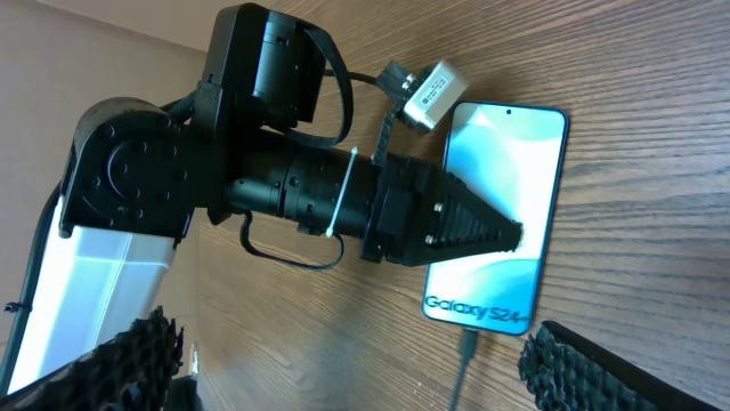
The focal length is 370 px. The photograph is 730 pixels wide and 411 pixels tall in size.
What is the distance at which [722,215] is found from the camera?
188mm

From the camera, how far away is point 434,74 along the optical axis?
0.229 metres

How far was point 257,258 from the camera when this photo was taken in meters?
0.616

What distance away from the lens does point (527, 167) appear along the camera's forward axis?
10.14 inches

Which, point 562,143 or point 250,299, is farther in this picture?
point 250,299

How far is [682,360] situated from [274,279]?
481 mm

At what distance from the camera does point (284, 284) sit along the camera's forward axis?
0.545m

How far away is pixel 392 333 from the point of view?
1.218 feet

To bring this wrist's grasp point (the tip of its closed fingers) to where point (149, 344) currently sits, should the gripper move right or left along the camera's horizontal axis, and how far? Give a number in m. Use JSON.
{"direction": "left", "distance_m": 0.047}

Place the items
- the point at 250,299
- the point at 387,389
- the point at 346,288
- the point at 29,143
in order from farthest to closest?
the point at 29,143 → the point at 250,299 → the point at 346,288 → the point at 387,389

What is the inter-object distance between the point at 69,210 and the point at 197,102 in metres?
0.086

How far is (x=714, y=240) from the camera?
7.50 inches

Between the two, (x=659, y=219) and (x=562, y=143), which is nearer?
(x=659, y=219)

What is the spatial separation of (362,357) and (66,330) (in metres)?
0.286

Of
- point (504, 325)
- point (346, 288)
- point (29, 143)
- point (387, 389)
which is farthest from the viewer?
point (29, 143)

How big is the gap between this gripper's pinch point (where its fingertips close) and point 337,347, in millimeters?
376

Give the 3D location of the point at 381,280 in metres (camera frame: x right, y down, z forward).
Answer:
(0.021, 0.079, 0.385)

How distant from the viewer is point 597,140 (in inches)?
9.14

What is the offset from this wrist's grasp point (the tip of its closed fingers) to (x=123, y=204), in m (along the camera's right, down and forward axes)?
(-0.112, -0.034, 0.079)

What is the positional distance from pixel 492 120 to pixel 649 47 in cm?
9.9

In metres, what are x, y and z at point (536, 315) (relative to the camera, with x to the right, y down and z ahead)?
(0.124, 0.079, 0.261)

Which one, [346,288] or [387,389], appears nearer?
[387,389]

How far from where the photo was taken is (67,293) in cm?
18.5

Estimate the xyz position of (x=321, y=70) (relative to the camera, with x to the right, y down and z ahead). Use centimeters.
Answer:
(-2.5, -8.3, 23.0)

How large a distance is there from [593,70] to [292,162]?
0.656 ft

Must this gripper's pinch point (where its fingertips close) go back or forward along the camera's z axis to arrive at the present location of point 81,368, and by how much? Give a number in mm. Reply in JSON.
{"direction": "back", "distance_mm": 28}

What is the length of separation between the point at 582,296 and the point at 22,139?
918mm
